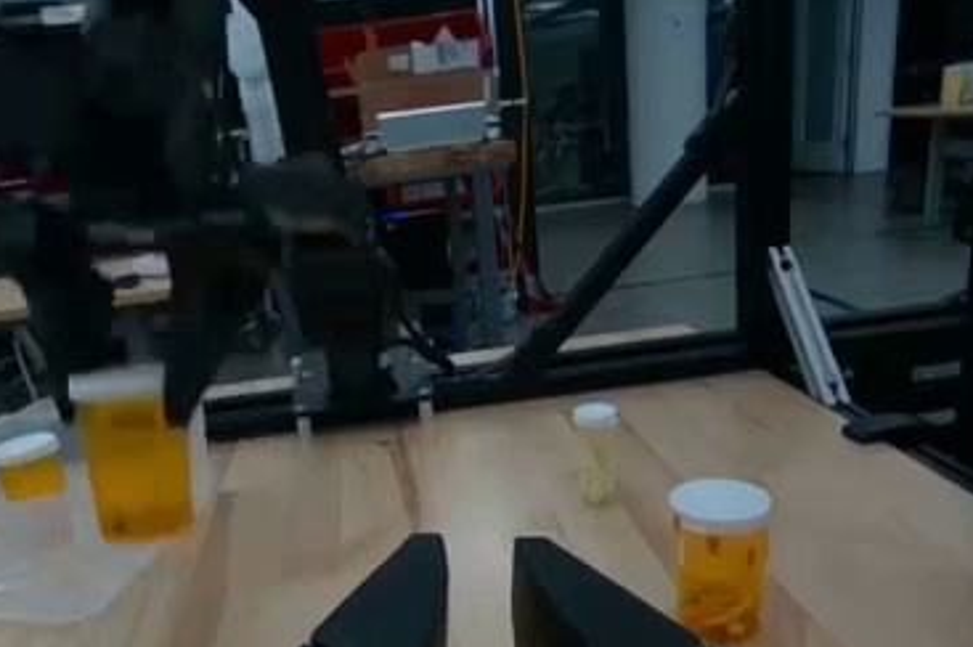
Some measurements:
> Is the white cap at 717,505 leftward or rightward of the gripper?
Hmm, right.
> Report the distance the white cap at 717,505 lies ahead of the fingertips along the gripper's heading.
Roughly 26.6 centimeters ahead of the tips.
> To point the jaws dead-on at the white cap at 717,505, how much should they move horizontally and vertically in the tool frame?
Shift 12.9 centimeters right and 11.1 centimeters down.
